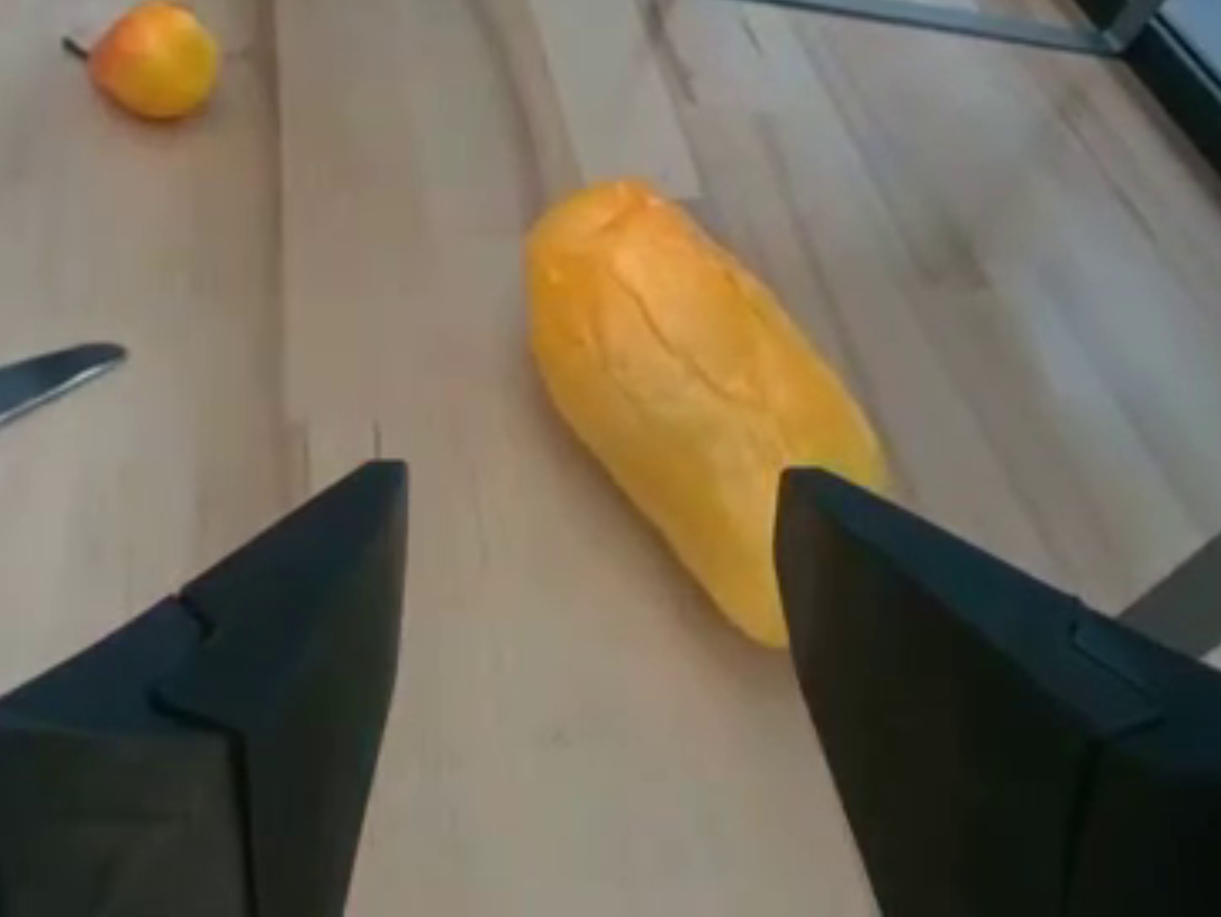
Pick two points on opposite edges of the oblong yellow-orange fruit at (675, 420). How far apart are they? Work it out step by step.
Real size: about 5.2 cm
Edges: (612, 473), (791, 325)
Size in the image = sqrt((791 - 612)^2 + (473 - 325)^2) = 232 px
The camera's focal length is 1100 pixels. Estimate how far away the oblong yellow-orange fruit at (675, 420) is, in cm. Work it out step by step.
Distance = focal length * real size / size in the image = 1100 * 5.2 / 232 = 24.7 cm
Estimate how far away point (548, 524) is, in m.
0.257
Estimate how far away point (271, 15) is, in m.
0.360
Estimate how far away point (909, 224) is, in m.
0.375
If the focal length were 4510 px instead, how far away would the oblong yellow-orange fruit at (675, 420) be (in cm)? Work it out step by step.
Distance = focal length * real size / size in the image = 4510 * 5.2 / 232 = 101.1 cm
